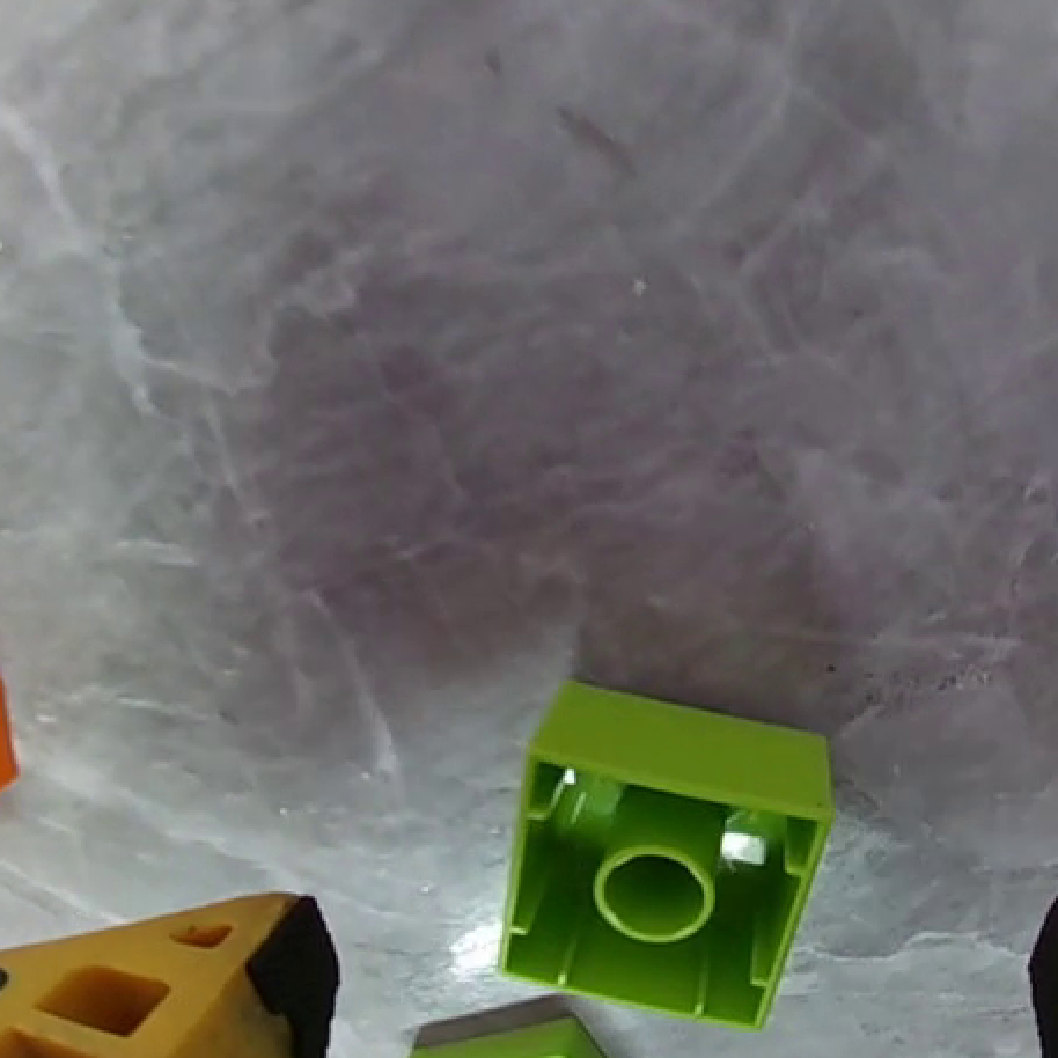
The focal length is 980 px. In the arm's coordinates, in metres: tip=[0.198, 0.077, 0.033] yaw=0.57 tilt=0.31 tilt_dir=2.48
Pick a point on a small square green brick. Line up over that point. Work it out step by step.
Small square green brick: pixel (670, 887)
Spot straight below the gripper: (702, 912)
Error right in the picture ≈ -0.004 m
Error up in the picture ≈ 0.000 m
Picture right, in the arm's axes = (cos(yaw), sin(yaw)) = (cos(0.57), sin(0.57)) = (0.842, 0.540)
Picture up, in the arm's axes = (-sin(yaw), cos(yaw)) = (-0.540, 0.842)
Move = error right × picture right + error up × picture up = -0.004 × (0.842, 0.540) + 0.000 × (-0.540, 0.842) = (-0.003, -0.002) m
Target = tip + move = (0.198, 0.077) + (-0.003, -0.002) = (0.195, 0.075) m
Length of the move = √((-0.003)² + (-0.002)²) = 0.004 m
Lined up before the move (within 0.02 m)? 0.004 < 0.02, so yes
